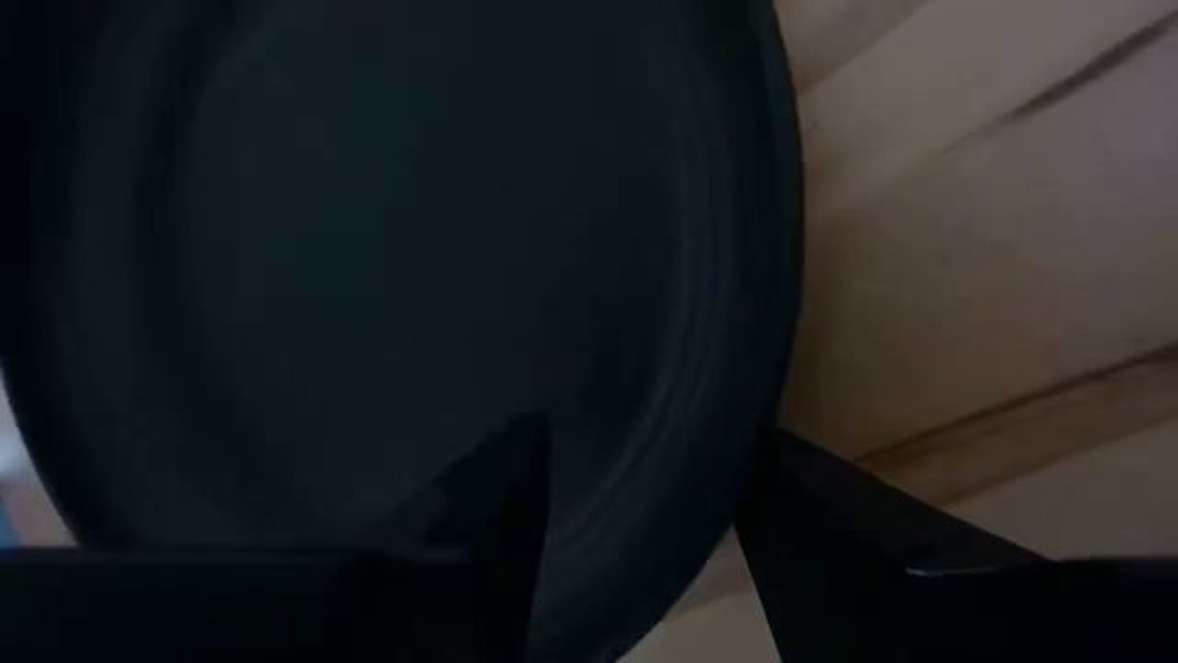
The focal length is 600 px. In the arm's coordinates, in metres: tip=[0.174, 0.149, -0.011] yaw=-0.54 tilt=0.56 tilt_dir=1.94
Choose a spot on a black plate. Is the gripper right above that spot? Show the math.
Black plate: pixel (402, 221)
Going straight down, the gripper lands at: (648, 441)
Error right in the picture ~ -0.055 m
Error up in the picture ~ 0.044 m
Picture right, in the arm's axes = (cos(yaw), sin(yaw)) = (cos(-0.54), sin(-0.54)) = (0.858, -0.514)
Picture up, in the arm's axes = (-sin(yaw), cos(yaw)) = (0.514, 0.858)
Move = error right * picture right + error up * picture up = -0.055 * (0.858, -0.514) + 0.044 * (0.514, 0.858) = (-0.025, 0.066) m
New position = tip + move = (0.174, 0.149) + (-0.025, 0.066) = (0.149, 0.215) m
Distance to move = sqrt((-0.025)**2 + 0.066**2) = 0.071 m
Lined up (within 0.02 m)? 0.071 >= 0.02, so no
